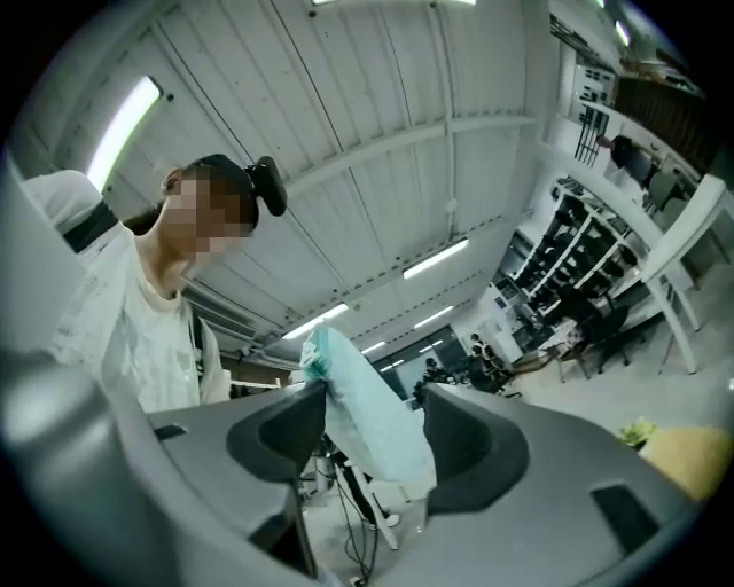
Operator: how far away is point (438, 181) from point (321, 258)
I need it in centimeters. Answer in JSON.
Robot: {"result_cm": 181}
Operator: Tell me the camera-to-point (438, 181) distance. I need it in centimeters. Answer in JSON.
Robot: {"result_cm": 185}
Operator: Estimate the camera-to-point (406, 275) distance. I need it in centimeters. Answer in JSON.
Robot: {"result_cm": 256}
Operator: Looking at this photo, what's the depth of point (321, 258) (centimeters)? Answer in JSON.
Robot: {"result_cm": 222}
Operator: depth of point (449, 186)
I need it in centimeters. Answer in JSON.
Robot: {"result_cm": 195}
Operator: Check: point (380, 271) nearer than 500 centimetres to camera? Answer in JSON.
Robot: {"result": true}
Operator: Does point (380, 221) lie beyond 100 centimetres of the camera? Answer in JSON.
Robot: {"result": true}
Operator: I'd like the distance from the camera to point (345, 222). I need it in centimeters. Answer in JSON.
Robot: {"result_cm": 193}
